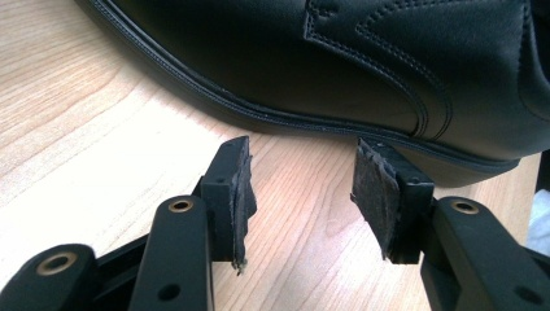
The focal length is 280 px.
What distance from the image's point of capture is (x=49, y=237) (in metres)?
0.10

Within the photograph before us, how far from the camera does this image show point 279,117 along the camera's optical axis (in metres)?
0.14

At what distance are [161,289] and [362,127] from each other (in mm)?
108

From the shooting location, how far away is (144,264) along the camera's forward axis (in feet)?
0.17

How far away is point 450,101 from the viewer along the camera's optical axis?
0.381 ft

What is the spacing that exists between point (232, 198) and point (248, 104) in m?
0.07

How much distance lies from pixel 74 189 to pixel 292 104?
3.83 inches

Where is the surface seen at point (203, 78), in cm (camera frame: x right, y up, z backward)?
(-3.3, 3.6, -13.0)

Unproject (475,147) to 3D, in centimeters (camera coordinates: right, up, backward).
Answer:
(9.8, 0.4, -13.7)

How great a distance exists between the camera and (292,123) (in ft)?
0.45

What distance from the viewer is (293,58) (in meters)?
0.11

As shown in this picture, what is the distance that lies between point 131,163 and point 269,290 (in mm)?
82

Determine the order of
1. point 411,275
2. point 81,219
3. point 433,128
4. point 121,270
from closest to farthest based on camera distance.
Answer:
1. point 121,270
2. point 81,219
3. point 433,128
4. point 411,275

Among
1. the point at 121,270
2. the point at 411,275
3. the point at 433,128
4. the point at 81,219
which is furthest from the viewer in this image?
the point at 411,275

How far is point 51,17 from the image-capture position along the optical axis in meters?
0.13

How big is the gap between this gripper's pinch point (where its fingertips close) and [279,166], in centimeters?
3.6

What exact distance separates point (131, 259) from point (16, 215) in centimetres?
6.8

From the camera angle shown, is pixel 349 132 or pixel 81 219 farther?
pixel 349 132

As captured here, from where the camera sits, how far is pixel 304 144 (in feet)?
0.51

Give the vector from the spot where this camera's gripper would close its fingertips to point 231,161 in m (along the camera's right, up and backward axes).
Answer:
(-0.023, 0.000, 0.027)

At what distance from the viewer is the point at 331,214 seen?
0.15 metres

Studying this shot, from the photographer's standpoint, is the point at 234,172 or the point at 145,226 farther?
the point at 145,226

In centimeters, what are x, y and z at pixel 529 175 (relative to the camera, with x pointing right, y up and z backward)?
(20.6, -1.6, -22.6)

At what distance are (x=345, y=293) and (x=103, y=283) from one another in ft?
0.36

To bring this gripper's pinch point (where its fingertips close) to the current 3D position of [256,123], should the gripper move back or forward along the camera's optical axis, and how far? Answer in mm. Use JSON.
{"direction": "forward", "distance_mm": 29}

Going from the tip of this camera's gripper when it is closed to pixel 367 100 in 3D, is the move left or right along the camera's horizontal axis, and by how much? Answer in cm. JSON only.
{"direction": "right", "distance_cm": 3.0}

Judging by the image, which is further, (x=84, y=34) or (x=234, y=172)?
(x=84, y=34)
